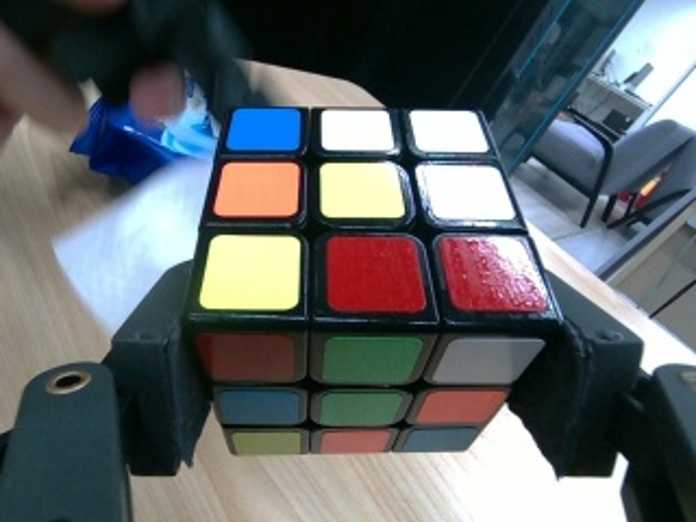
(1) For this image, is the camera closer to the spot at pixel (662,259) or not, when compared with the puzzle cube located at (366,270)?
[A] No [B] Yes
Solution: A
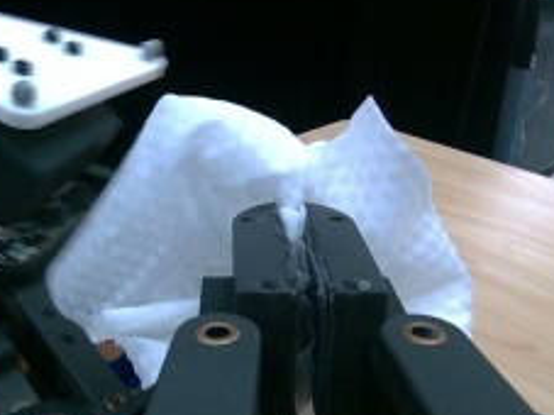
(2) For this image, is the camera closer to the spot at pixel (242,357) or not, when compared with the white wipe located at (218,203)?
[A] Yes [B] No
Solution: A
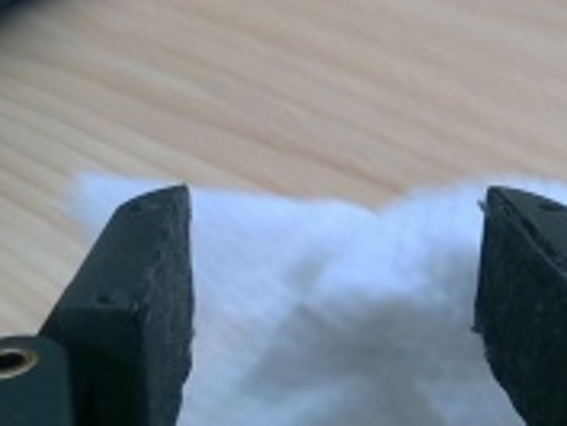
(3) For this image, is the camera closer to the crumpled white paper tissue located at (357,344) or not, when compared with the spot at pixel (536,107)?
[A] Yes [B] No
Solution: A
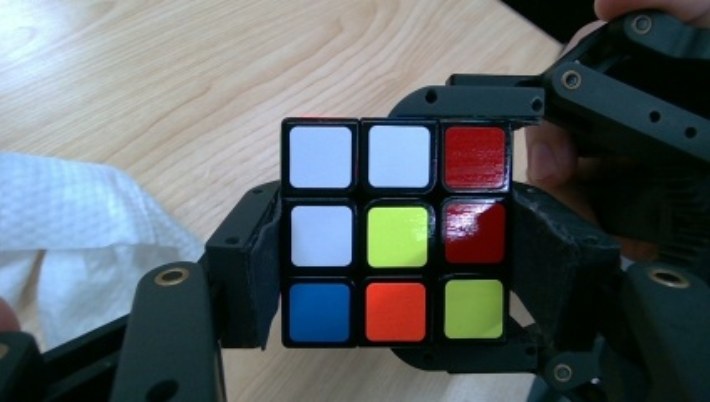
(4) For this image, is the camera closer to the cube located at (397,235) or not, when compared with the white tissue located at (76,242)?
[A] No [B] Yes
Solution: B
